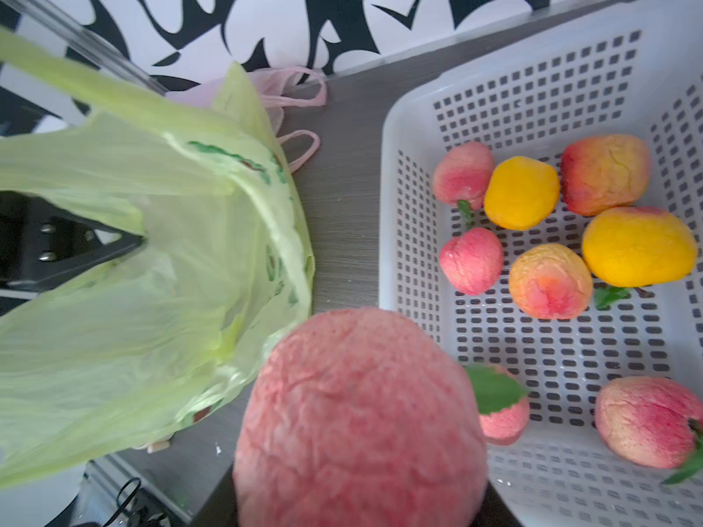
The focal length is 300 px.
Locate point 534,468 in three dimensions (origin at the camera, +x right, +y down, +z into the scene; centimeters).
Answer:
(14.5, 15.1, 22.5)

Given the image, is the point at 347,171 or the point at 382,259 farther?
the point at 347,171

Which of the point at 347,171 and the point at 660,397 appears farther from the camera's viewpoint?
the point at 347,171

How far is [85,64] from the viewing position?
61.5 cm

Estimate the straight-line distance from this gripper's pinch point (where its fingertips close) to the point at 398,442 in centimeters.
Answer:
3.9

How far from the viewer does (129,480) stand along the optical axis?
1.865ft

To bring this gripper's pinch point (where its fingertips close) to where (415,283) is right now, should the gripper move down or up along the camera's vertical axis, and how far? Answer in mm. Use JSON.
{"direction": "up", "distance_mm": 32}

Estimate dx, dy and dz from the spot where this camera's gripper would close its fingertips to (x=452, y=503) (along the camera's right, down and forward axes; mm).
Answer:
(15, -7, -37)

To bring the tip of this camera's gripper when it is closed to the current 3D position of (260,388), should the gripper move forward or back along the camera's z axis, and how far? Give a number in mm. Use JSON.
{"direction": "back", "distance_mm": 22}

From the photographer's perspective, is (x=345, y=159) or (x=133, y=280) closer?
(x=133, y=280)

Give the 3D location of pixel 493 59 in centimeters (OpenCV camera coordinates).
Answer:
(12.7, -17.0, 25.9)

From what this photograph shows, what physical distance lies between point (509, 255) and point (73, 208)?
0.40 m

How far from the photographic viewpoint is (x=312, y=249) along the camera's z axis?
1.484 ft

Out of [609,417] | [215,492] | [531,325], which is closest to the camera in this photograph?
[215,492]

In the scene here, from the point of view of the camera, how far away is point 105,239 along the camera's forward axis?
26.6 cm

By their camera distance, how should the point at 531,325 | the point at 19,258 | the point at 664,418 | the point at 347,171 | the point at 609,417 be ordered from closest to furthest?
the point at 664,418 → the point at 609,417 → the point at 19,258 → the point at 531,325 → the point at 347,171

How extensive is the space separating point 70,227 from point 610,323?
475mm

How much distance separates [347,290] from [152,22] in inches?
22.50

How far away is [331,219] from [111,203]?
26.3cm

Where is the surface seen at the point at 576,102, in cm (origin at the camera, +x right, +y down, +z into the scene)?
(21.0, -13.9, 26.5)

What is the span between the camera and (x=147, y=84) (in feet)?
2.25

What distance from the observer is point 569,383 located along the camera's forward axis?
26.6cm

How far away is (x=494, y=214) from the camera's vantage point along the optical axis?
0.941 ft

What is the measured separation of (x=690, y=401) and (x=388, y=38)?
523 mm

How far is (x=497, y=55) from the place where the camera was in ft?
0.85

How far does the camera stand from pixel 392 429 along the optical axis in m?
0.06

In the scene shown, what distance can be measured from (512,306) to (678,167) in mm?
171
